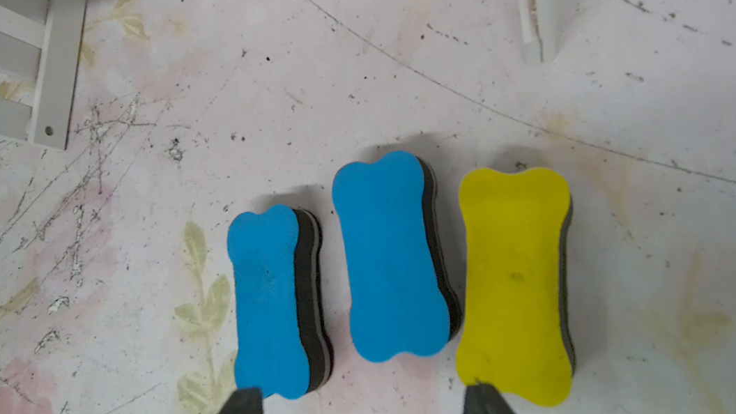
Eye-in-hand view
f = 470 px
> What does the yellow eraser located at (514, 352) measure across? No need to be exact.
3 centimetres.
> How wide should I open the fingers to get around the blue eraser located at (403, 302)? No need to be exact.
4 centimetres.
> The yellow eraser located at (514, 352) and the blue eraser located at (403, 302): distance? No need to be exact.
4 centimetres.
